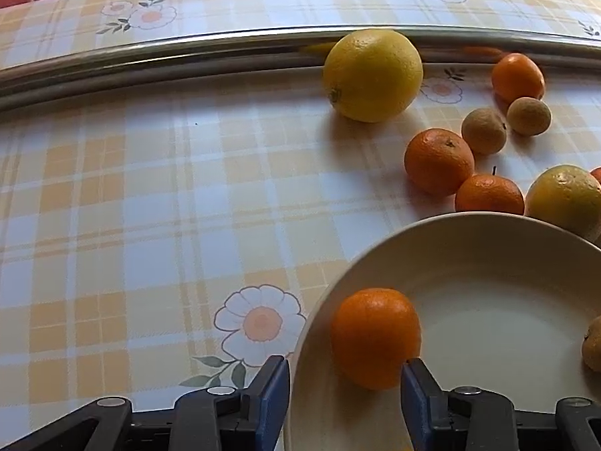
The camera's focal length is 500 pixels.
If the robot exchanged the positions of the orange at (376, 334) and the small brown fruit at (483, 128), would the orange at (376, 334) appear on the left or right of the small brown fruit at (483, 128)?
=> right
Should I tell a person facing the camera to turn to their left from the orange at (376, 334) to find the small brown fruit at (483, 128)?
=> yes
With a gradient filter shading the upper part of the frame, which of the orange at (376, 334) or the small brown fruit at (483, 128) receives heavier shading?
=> the small brown fruit
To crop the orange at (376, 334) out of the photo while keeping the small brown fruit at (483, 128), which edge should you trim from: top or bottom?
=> bottom
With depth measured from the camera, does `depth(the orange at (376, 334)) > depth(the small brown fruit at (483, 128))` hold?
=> no
